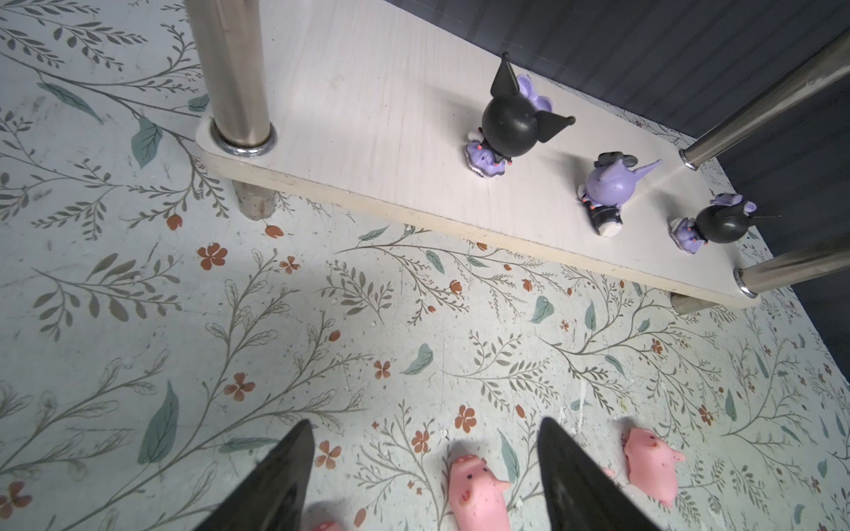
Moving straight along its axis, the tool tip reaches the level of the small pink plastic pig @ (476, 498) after three centimetres.
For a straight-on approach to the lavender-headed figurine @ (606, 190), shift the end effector fourteen centimetres to the right and three centimetres up.
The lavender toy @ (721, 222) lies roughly thirty-one centimetres from the fingertips.
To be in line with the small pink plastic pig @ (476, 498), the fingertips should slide three centimetres to the right.
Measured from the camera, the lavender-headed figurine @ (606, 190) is twenty-three centimetres away.
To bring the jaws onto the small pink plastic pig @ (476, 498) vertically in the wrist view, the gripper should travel ten centimetres down.
